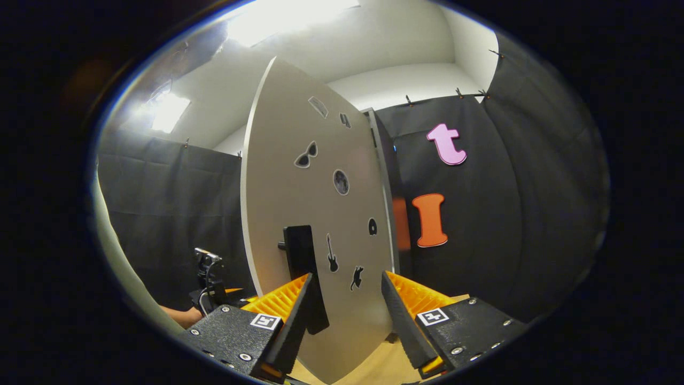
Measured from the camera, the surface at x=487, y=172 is 45.6cm away.
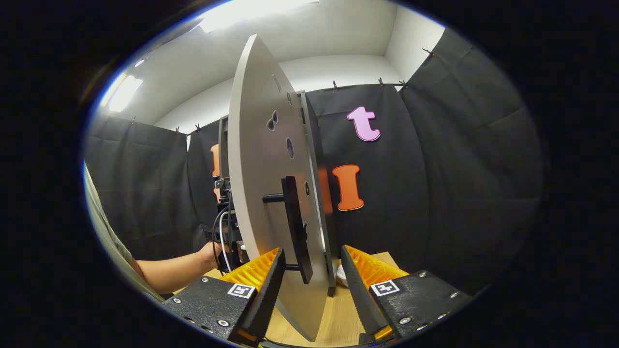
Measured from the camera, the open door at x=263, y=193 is 15.3cm away.
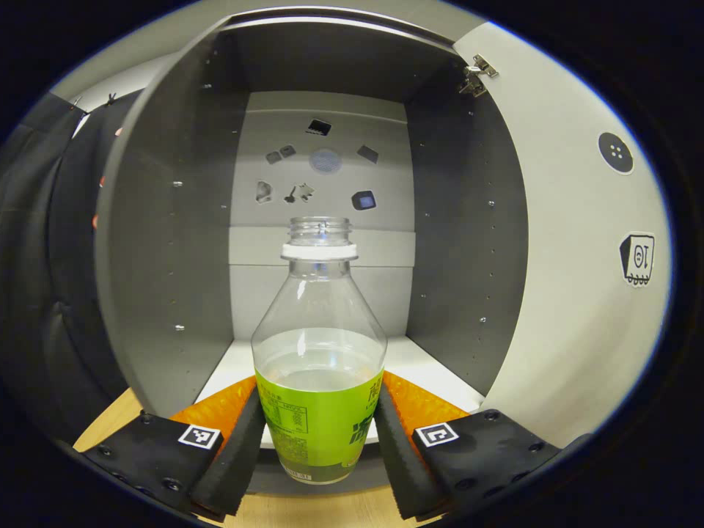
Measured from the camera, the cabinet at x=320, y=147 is 40.7cm away.
